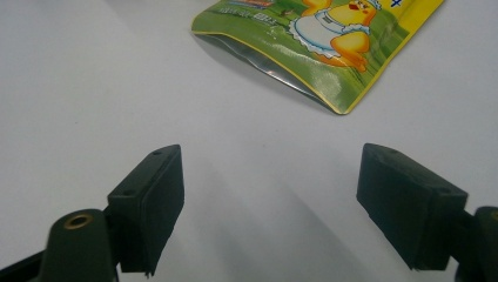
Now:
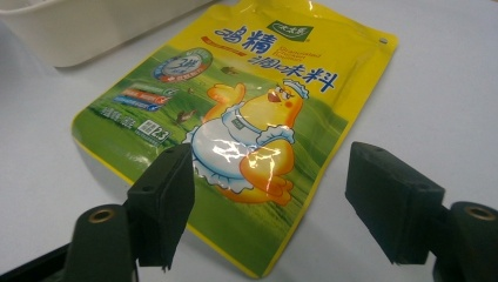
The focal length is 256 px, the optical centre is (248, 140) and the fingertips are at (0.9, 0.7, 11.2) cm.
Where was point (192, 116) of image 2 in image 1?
[292, 13]
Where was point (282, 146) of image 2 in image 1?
[361, 35]
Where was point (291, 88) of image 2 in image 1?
[367, 2]
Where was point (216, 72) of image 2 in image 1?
out of view
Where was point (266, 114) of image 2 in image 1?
[348, 16]
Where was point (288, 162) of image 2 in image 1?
[365, 46]
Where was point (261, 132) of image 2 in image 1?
[344, 26]
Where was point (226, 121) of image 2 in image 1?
[318, 17]
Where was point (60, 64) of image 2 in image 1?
out of view
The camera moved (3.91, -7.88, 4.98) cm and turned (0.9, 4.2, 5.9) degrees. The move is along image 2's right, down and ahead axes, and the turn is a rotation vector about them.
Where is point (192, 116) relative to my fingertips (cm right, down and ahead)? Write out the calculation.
Match in image 1: (292, 13)
Lens distortion: small
With the camera's turn undone = (292, 13) rotated by (-0.9, -4.2, -5.9) degrees = (260, 16)
Shift in y = 16 − 116 = -100 px
Pixels from centre = 16 − 140 = -124 px
Depth = (focal length × move down − pixels from centre × move ahead) ÷ shift = (256 × (-7.88) − (-124) × 4.98) ÷ (-100) = (-2017.28 − (-617.52)) ÷ (-100) = -1399.76 ÷ (-100) = 14.0 cm
Right of the camera = (x − centre x) × depth ÷ focal length = (192 − 248) × 14.0 ÷ 256 = -3.1 cm
Down from the camera = (y − centre y) × depth ÷ focal length = (116 − 140) × 14.0 ÷ 256 = -1.3 cm
From the fingertips = (right, down, depth) − fingertips = (-3.1, -1.3, 14.0) − (0.9, 0.7, 11.2) = (-4.0, -2.0, 2.8) cm
If I closed now, would that point be between the fingertips? no
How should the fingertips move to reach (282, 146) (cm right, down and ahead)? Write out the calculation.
Match in image 1: (361, 35)
Lens distortion: small
With the camera's turn undone = (361, 35) rotated by (-0.9, -4.2, -5.9) degrees = (328, 33)
Shift in y = 33 − 146 = -113 px
Pixels from centre = 33 − 140 = -107 px
Depth = (focal length × move down − pixels from centre × move ahead) ÷ shift = (256 × (-7.88) − (-107) × 4.98) ÷ (-113) = (-2017.28 − (-532.86)) ÷ (-113) = -1484.42 ÷ (-113) = 13.1 cm
Right of the camera = (x − centre x) × depth ÷ focal length = (282 − 248) × 13.1 ÷ 256 = 1.7 cm
Down from the camera = (y − centre y) × depth ÷ focal length = (146 − 140) × 13.1 ÷ 256 = 0.3 cm
From the fingertips = (right, down, depth) − fingertips = (1.7, 0.3, 13.1) − (0.9, 0.7, 11.2) = (0.8, -0.4, 1.9) cm
If I closed now, would that point be between the fingertips? no
